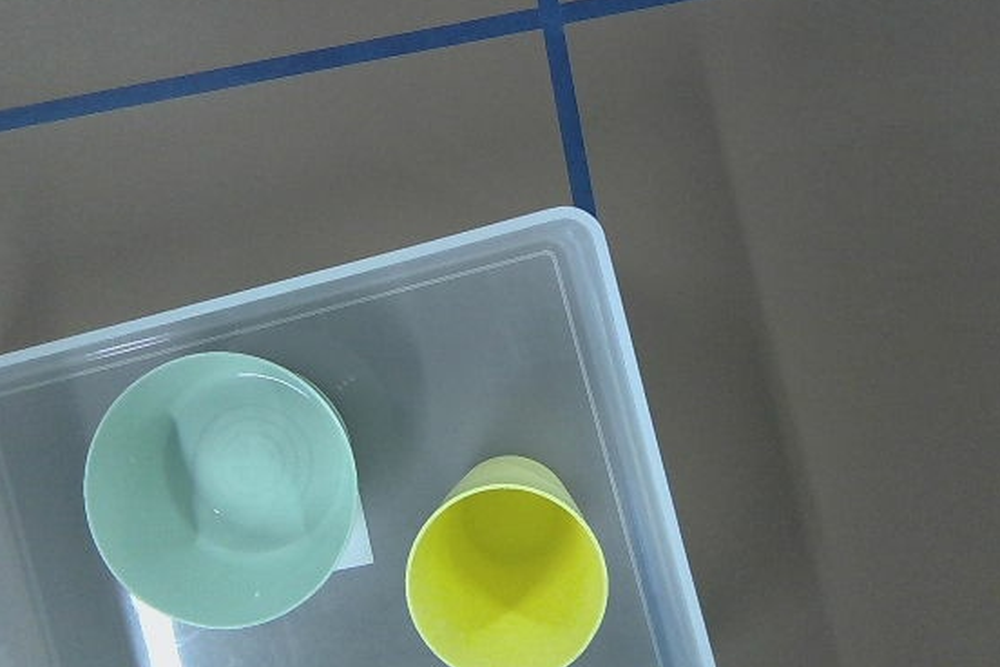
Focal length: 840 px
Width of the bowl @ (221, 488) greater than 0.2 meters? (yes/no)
No
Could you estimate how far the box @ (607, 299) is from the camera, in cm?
32.0
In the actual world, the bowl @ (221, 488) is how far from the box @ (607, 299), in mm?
214
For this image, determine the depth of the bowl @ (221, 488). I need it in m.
0.403
